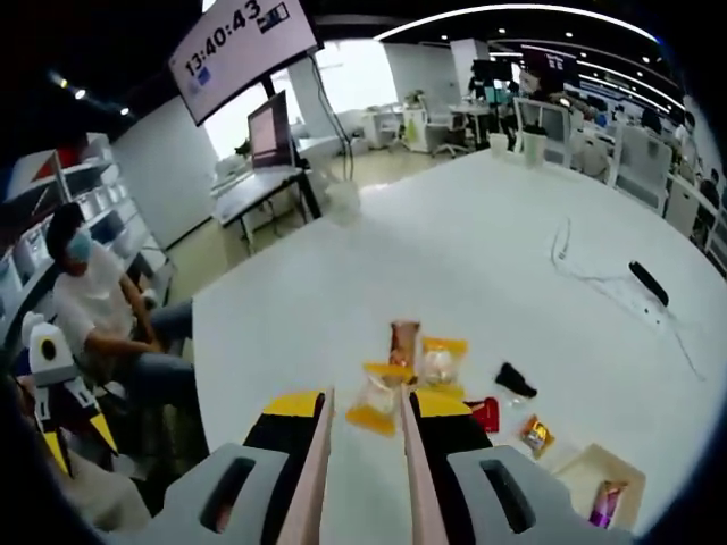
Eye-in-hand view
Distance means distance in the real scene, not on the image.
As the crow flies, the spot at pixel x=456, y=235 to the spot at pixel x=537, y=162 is 51.9 cm.
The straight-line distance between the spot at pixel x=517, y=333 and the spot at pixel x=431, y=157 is 359.1 cm.
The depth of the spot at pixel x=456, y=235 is 41.0 cm.
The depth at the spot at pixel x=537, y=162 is 56.6 cm.
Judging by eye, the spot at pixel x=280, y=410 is 7.9 cm from the camera.
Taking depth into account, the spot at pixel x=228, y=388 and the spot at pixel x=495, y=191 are 68.0 cm apart.
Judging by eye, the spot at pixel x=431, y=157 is 317.5 cm from the camera.
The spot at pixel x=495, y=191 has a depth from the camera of 51.0 cm.
